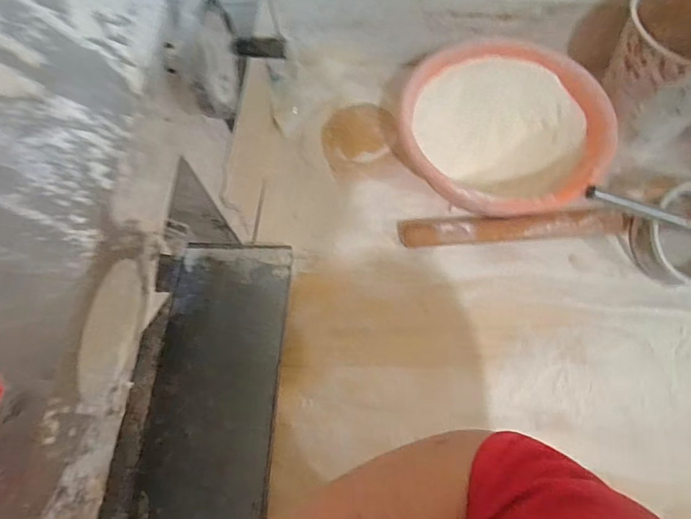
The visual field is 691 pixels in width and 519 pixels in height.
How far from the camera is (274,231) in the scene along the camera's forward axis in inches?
25.24

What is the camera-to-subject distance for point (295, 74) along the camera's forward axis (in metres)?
0.693

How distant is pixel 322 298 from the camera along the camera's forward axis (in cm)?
59.0

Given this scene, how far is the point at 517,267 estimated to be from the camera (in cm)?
58.8

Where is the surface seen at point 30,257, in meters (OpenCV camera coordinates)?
(-0.182, -0.001, 0.277)

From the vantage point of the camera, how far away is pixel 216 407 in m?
0.550

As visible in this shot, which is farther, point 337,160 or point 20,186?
point 337,160

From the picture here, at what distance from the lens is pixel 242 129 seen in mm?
665

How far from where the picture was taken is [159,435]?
53.5 centimetres

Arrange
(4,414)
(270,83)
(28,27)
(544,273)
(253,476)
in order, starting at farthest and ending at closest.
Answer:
1. (270,83)
2. (544,273)
3. (253,476)
4. (28,27)
5. (4,414)

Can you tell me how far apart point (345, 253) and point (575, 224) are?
0.306 m

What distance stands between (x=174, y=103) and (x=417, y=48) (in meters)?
0.417

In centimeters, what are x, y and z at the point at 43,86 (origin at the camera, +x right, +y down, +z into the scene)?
(-18.8, -10.9, 30.0)

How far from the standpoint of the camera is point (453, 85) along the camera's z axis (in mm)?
619

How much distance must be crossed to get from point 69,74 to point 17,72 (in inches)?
1.23

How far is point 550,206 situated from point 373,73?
361mm

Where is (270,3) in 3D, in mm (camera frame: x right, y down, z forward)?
(-107, -370, 666)

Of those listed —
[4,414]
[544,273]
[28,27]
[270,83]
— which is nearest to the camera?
[4,414]

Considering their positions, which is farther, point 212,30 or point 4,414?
point 212,30

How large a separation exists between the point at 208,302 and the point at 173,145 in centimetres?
24.0

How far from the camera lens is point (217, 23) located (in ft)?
1.321

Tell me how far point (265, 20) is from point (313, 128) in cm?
16.5
